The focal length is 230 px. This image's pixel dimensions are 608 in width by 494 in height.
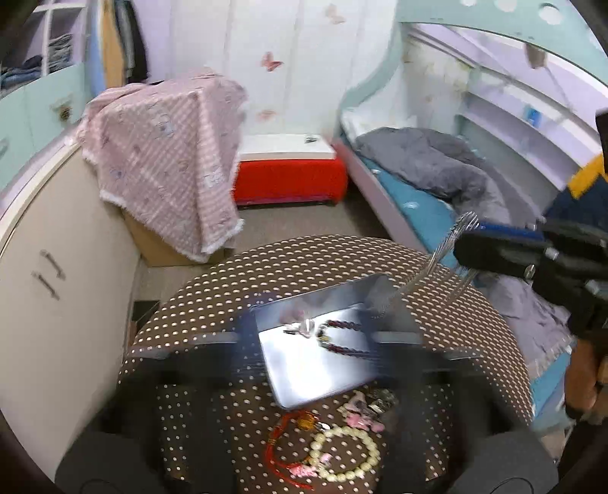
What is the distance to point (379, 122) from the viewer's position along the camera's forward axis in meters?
1.47

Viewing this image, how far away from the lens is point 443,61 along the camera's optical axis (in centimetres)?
119.4

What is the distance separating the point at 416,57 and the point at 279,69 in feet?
3.26

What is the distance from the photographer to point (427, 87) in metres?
1.36

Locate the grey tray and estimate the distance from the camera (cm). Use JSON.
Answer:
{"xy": [304, 370], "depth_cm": 21.2}

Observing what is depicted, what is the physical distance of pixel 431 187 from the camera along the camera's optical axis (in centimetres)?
103.9

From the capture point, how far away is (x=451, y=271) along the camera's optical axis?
336mm

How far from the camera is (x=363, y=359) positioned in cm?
22.5

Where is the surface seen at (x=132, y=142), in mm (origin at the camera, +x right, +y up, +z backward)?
(-596, 319, -601)

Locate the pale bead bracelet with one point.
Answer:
(348, 454)

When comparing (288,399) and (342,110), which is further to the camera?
(342,110)

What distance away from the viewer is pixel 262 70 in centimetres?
112.9

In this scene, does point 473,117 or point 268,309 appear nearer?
point 268,309

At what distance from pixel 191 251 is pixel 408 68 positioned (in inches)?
70.53

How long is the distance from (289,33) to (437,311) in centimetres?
149.0

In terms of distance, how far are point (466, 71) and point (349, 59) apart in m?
1.12

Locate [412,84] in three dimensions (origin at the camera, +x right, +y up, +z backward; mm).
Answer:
(798, 1113, -1343)

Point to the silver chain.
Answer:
[437, 258]

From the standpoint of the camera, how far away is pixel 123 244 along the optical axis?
82.1 centimetres

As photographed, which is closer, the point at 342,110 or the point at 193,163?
the point at 193,163
